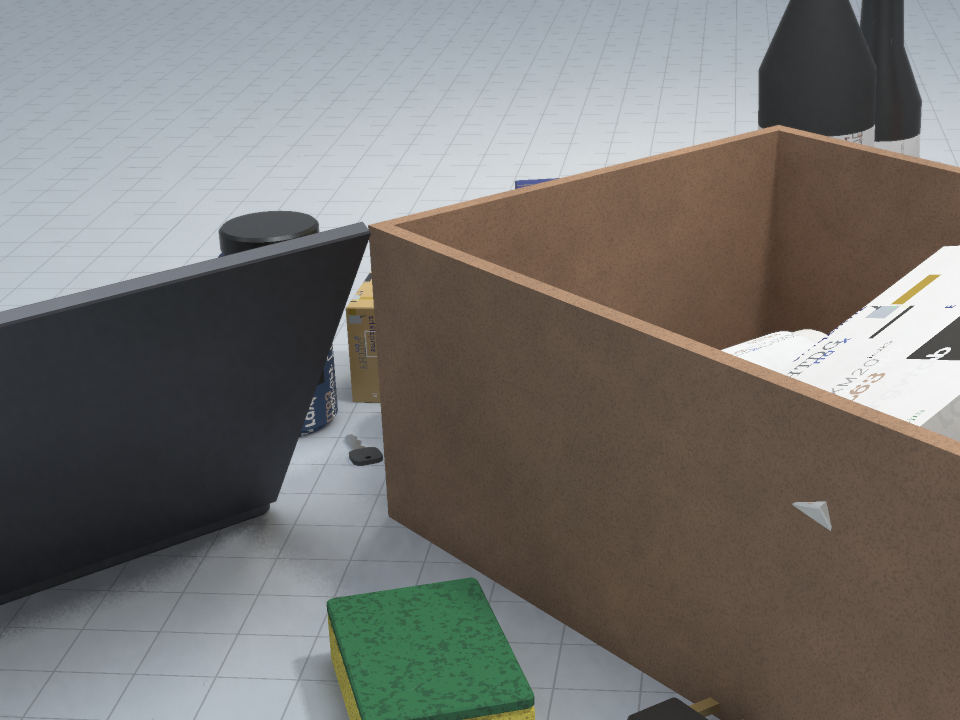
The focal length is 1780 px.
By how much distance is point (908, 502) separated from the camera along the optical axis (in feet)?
2.17

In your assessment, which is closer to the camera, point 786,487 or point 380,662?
point 786,487

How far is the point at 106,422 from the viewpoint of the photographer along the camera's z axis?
84.5 cm

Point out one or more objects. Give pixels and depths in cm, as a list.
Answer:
- key (362,452): 107.0 cm

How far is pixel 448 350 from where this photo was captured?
2.948ft

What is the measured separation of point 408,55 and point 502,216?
1.26 m

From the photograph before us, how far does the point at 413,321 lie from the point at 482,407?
6.6cm

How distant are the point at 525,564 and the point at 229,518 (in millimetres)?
190

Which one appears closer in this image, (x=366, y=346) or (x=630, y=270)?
(x=630, y=270)

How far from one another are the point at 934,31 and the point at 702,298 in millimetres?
1241

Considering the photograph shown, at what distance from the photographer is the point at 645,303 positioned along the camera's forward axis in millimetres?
1054

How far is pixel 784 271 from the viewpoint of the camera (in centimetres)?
110.8

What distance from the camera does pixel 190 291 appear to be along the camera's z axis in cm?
80.1

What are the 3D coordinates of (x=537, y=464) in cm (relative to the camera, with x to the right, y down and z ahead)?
(2.8, 5.0, 85.8)

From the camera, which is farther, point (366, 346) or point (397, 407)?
point (366, 346)

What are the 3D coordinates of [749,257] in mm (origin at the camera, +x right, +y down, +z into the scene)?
(166, -63, 1096)

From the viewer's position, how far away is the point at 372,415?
3.711 feet

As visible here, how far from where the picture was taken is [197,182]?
1.68 meters
